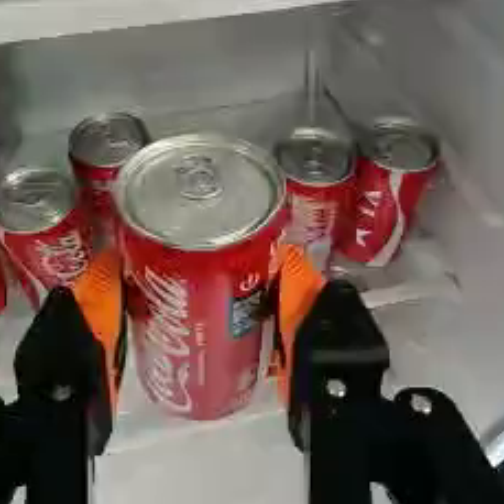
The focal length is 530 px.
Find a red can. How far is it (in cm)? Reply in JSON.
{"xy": [397, 155], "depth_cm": 33.8}
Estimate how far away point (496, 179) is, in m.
0.324
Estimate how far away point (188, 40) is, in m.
0.515
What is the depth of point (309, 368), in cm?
13.1
